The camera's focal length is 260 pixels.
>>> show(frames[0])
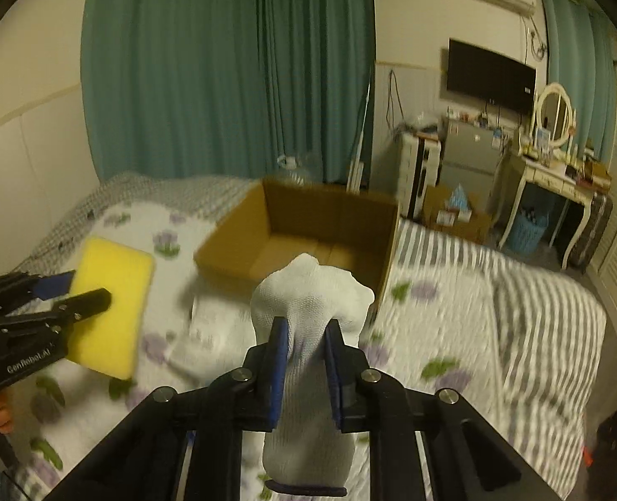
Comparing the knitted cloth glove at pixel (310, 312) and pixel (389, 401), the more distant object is the knitted cloth glove at pixel (310, 312).
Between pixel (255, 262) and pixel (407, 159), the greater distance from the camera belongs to pixel (407, 159).
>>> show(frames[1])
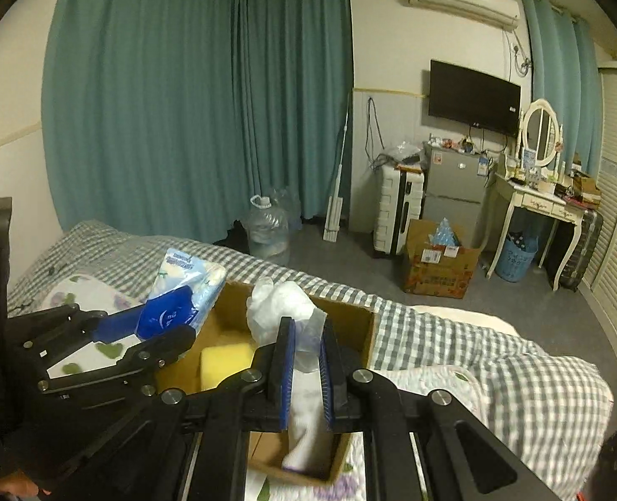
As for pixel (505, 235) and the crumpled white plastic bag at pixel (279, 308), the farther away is pixel (505, 235).
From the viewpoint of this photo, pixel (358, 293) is 43.8 cm away.
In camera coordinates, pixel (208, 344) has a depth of 33.0 cm.
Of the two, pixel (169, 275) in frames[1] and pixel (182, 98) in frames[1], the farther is pixel (182, 98) in frames[1].
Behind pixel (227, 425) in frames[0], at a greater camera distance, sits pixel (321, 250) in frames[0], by 38.3 cm.
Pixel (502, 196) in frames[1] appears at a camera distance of 138.4 cm.
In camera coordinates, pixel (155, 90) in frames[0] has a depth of 97.0 cm.
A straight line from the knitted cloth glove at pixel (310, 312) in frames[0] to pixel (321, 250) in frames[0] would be 32.0 cm long.
